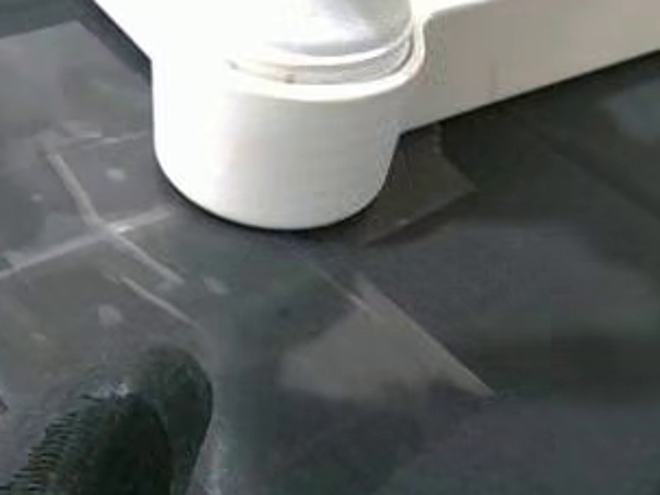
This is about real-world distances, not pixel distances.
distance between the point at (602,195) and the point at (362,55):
4 inches
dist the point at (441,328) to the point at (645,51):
6 inches
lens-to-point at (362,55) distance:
6 inches
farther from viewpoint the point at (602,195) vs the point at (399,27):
The point at (602,195)
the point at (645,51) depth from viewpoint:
11 inches
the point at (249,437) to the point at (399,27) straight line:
3 inches
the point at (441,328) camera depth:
7 inches
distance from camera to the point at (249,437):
6 inches
